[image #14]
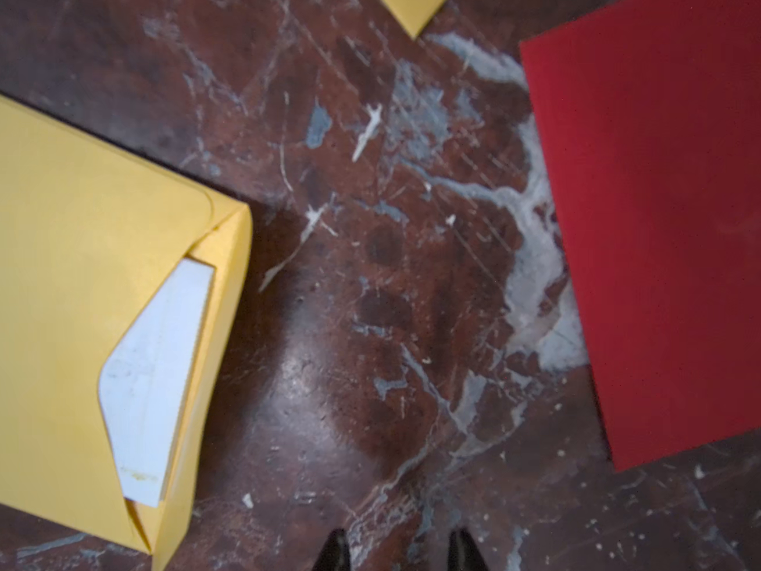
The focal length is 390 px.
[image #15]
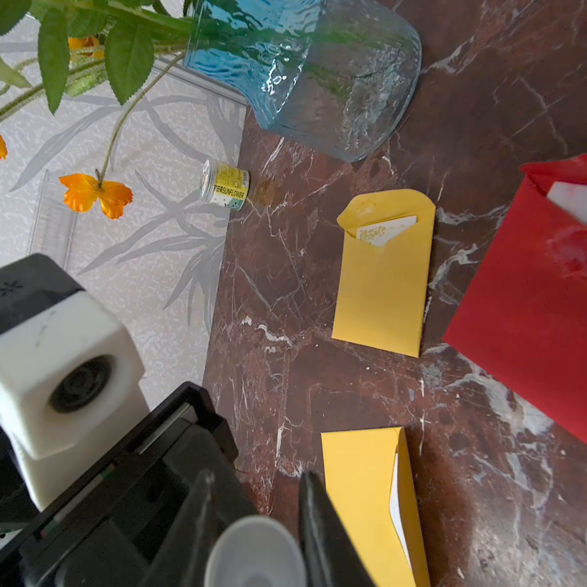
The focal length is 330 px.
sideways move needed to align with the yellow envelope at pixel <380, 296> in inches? right by 4.4 inches
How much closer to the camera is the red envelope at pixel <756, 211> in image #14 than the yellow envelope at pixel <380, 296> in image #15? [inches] 8.0 inches
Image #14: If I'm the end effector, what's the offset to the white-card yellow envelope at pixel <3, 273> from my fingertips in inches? left by 4.0 inches, up by 2.1 inches and forward by 1.2 inches
